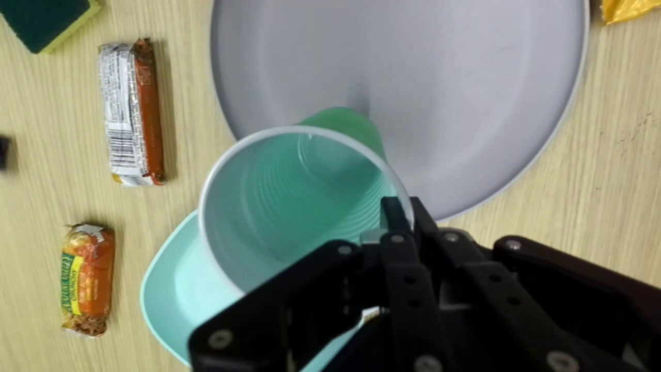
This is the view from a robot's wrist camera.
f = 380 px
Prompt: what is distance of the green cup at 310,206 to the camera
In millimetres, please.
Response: Close to 236 mm.

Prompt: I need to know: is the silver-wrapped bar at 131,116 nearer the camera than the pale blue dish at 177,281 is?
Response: yes

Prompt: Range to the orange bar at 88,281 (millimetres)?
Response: Looks like 358 mm.

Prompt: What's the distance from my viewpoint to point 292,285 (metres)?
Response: About 0.101 m.

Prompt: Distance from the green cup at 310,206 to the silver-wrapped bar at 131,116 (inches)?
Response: Around 6.9 in.

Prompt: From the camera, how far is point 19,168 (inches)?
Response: 14.4 in.

